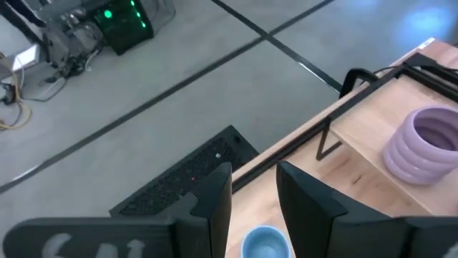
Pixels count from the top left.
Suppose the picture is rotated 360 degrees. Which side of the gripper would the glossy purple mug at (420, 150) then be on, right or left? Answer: Right
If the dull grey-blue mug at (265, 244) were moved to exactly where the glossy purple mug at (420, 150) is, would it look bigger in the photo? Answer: Yes
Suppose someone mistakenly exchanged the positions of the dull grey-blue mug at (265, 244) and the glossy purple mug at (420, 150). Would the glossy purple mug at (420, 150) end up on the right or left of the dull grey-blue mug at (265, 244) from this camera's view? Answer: Left
